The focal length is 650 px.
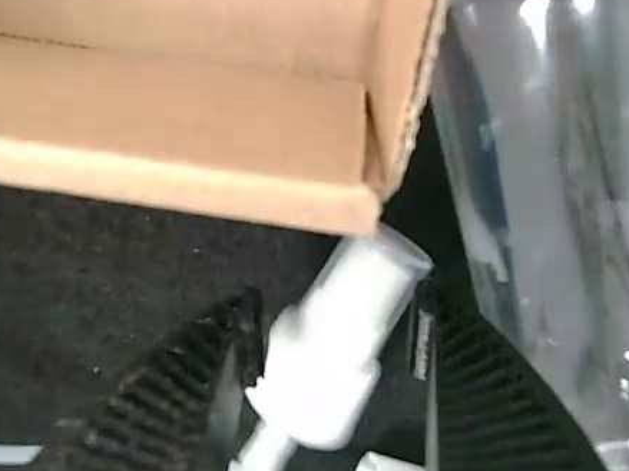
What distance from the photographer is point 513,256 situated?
125mm

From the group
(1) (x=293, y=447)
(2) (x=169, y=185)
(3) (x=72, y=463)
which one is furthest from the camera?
(1) (x=293, y=447)

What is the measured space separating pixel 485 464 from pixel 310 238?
5.9 cm

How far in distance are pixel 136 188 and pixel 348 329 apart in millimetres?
71

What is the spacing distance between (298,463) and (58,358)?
60mm

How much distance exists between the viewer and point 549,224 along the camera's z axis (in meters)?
0.121

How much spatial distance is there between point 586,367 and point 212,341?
0.075 m

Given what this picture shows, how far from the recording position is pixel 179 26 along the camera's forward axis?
0.118m

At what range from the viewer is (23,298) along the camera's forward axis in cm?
14.2

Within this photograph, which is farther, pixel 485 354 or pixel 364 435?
pixel 364 435

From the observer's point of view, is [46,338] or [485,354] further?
[46,338]

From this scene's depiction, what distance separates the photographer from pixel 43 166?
0.229 feet

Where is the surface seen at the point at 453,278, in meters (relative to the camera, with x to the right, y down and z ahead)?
(0.028, 0.009, 0.133)

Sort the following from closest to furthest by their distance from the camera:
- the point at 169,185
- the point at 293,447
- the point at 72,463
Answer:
1. the point at 169,185
2. the point at 72,463
3. the point at 293,447

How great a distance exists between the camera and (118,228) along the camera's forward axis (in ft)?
0.442

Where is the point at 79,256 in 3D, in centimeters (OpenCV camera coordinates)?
(-4.9, 0.5, 13.8)

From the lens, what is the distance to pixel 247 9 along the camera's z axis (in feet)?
0.380

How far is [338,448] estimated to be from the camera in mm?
150

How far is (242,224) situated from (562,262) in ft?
0.206

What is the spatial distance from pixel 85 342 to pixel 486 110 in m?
0.098

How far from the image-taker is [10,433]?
0.512 feet

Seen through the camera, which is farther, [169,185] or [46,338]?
[46,338]

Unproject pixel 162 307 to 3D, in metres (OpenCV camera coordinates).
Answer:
(-0.033, 0.015, 0.141)
